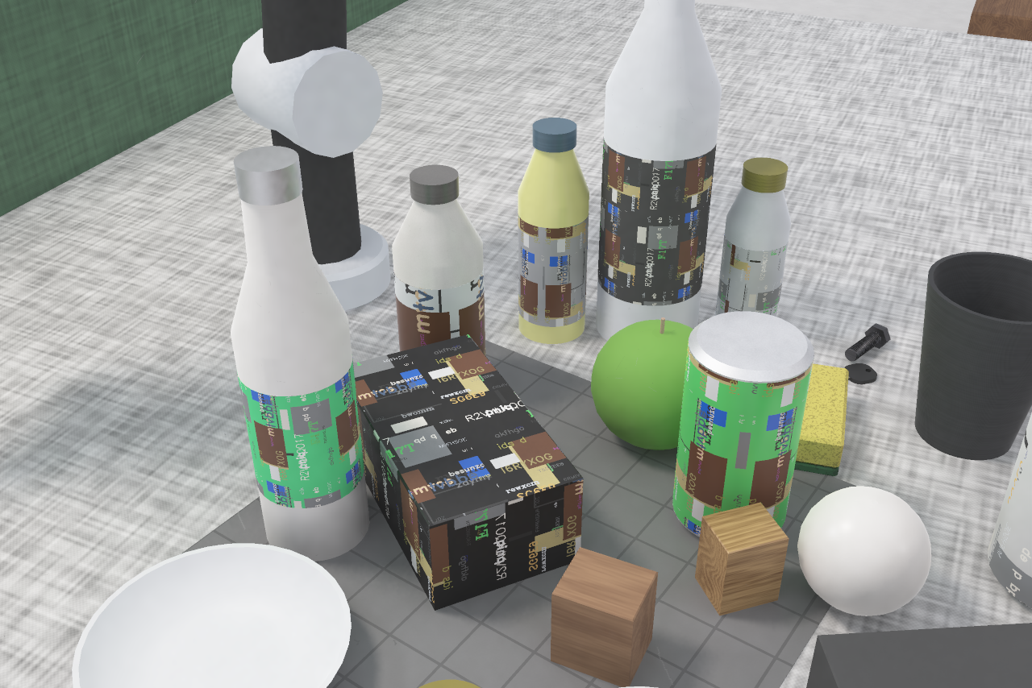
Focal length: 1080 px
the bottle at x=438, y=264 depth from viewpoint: 66.5 cm
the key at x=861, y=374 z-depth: 75.6 cm
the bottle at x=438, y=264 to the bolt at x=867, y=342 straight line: 32.2 cm
